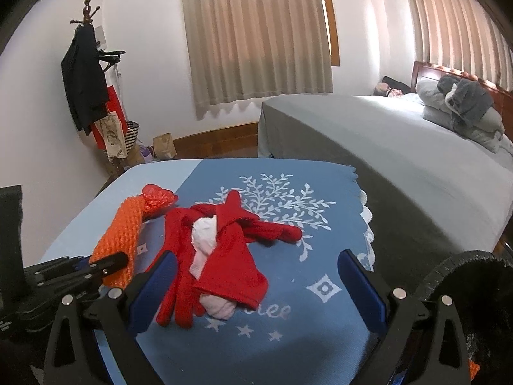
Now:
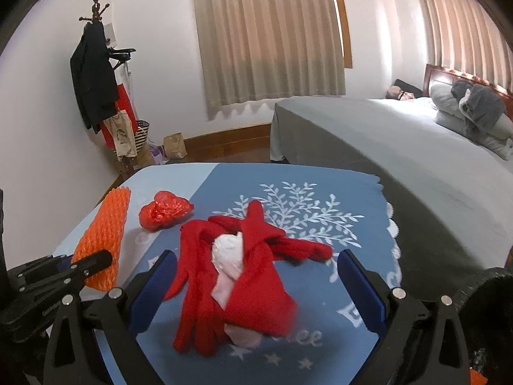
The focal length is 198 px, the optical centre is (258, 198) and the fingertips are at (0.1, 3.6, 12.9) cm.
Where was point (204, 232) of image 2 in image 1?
[186, 218]
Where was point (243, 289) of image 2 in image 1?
[215, 262]
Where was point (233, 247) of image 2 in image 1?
[208, 228]
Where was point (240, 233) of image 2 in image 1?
[215, 215]
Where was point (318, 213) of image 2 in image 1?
[292, 200]
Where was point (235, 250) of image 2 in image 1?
[210, 230]
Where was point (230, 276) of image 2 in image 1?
[205, 252]
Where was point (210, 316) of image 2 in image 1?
[189, 290]
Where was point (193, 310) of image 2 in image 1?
[175, 286]
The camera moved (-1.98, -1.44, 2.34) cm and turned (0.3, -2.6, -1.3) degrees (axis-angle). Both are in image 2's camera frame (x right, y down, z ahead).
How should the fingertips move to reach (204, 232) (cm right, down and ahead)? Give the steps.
Same point in image 1: (186, 218)
Lens distortion: small
Corrected for the turn = (186, 218) rotated by (-0.3, 2.6, 1.3) degrees = (196, 217)
Disparity in y = 217 - 232 = -15 px
Pixels from centre = 217 - 198 = 19 px
Depth = (focal length * move down - pixels from centre * move ahead) / disparity = (198 * (-1.44) - 19 * 2.34) / (-15) = (-285.12 - 44.46) / (-15) = -329.58 / (-15) = 22.0 cm
Right of the camera ~ -6.2 cm
Down from the camera ~ 3.9 cm
Offset = (right, down, depth) - fingertips = (-6.2, 3.9, 22.0) - (0.1, 3.6, 12.9) = (-6.3, 0.3, 9.1) cm
Is that point where the fingertips would close? no
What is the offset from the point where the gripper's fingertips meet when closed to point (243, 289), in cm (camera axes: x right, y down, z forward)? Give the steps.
Same point in image 1: (215, 262)
Lens distortion: too large to triangulate
Depth by eye ~ 13.5 cm
Right of the camera ~ -1.1 cm
Down from the camera ~ 6.7 cm
Offset = (right, down, depth) - fingertips = (-1.1, 6.7, 13.5) - (0.1, 3.6, 12.9) = (-1.2, 3.1, 0.6) cm
Is that point where the fingertips would close? no
